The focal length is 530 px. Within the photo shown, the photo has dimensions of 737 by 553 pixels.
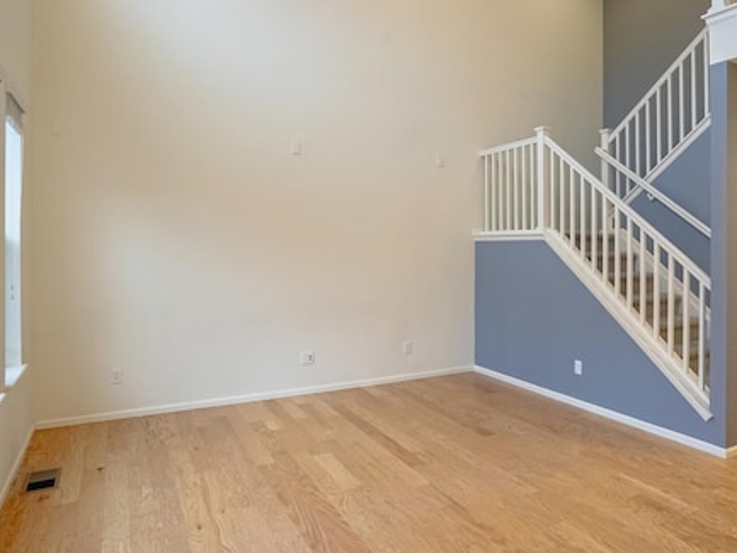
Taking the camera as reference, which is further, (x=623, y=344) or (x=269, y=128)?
(x=269, y=128)

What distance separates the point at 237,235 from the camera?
4.56m

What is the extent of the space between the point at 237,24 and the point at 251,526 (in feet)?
12.5

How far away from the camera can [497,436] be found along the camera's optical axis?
12.0 feet

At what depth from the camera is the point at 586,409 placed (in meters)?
4.12

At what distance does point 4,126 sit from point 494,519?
3.27 m

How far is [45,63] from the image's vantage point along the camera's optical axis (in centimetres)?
402

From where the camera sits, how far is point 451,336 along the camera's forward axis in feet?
17.9

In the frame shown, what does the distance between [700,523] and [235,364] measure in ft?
11.4

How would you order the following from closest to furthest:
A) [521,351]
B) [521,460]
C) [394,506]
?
[394,506] → [521,460] → [521,351]

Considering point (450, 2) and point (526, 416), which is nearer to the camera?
point (526, 416)

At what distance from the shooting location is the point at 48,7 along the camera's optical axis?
4.00 meters

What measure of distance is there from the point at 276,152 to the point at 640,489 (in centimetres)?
367

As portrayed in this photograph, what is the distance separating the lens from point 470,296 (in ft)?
18.1

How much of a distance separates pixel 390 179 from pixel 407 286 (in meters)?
1.05

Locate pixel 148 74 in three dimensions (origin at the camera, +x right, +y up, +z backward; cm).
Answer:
(-170, 159, -427)

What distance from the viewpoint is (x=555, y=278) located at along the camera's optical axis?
438cm

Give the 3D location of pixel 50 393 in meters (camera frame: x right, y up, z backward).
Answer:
(-2.29, -0.84, -4.15)

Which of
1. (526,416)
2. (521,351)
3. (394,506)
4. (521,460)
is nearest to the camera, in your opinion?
(394,506)

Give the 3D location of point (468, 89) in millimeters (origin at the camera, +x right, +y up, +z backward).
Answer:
(1065, 1971, -5447)

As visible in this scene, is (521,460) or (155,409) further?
(155,409)

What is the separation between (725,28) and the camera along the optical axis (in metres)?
3.05

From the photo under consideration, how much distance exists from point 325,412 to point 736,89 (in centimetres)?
367
